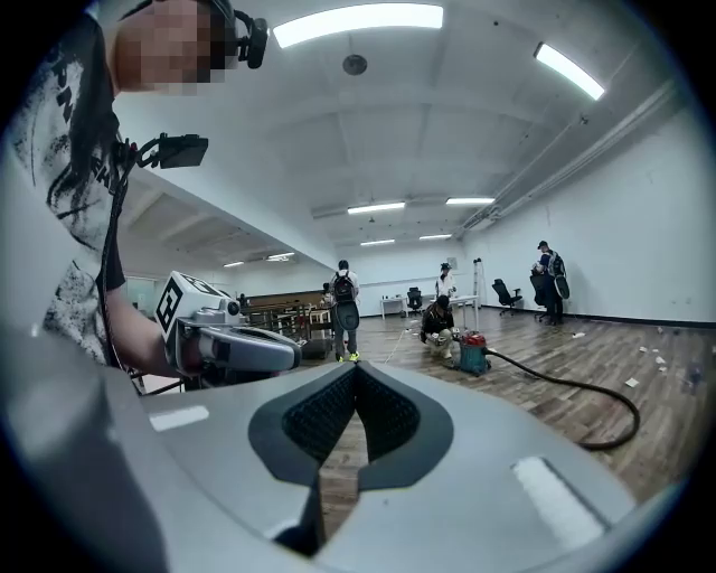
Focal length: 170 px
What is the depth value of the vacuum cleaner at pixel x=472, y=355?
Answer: Approximately 1.60 meters.
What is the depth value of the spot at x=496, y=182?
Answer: Approximately 3.20 meters.
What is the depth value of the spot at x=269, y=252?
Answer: Approximately 5.93 meters.
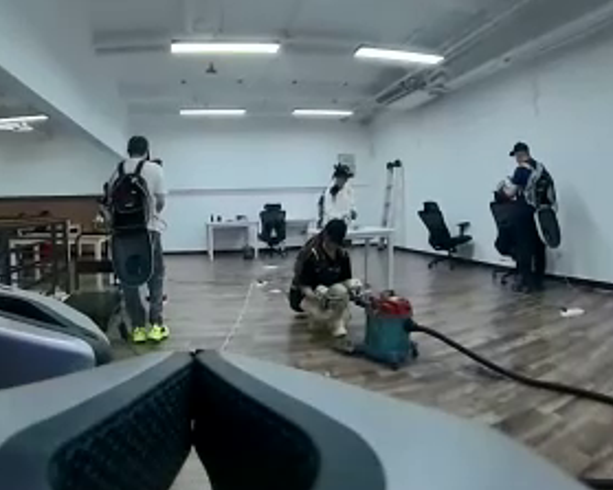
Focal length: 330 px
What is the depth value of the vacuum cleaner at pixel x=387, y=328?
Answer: Approximately 2.27 meters.
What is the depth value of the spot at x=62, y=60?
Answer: Approximately 2.37 meters.
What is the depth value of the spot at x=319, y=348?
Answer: Approximately 2.52 meters.
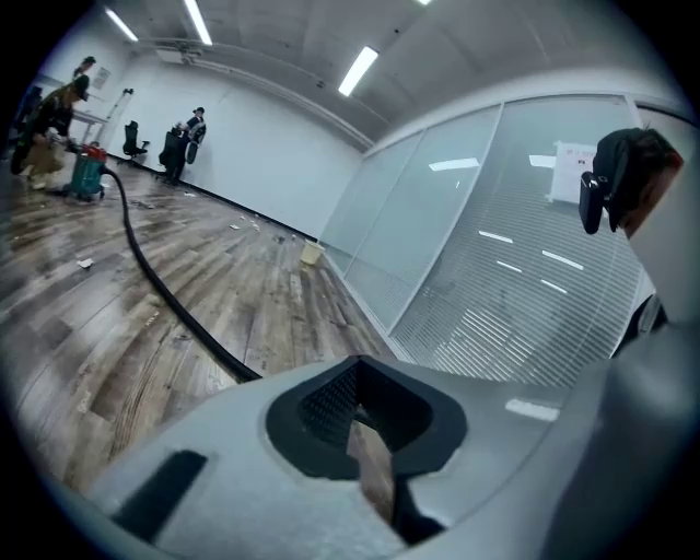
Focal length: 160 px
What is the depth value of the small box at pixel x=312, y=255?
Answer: Approximately 1.97 meters.
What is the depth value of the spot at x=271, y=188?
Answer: Approximately 3.13 meters.
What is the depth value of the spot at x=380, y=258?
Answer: Approximately 1.56 meters.
